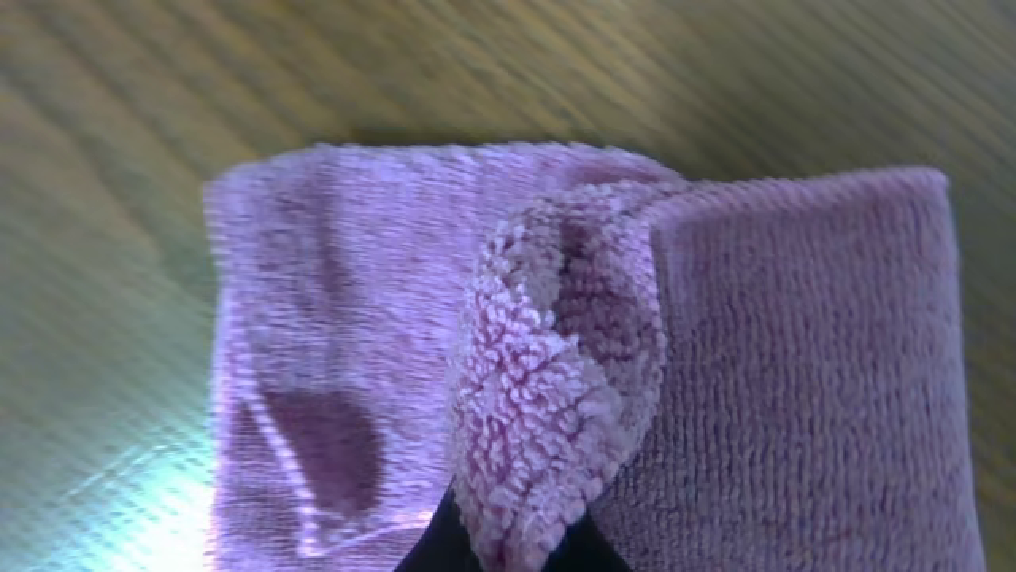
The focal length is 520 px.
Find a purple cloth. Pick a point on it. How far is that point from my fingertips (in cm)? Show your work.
Where the fingertips would meet: at (502, 473), depth ≈ 9.5 cm
Purple cloth: at (718, 423), depth ≈ 13.0 cm
Ahead = object depth − fingertip depth = 13.0 − 9.5 = 3.5 cm
Right of the fingertips ≈ 5.5 cm
Down from the fingertips ≈ 0.0 cm
Straight-line distance = √(ahead² + right² + down²) = √(3.5² + 5.5² + 0.0²) = 6.5 cm
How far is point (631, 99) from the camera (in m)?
0.14
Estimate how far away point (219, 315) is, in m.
0.13
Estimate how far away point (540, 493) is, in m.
0.07
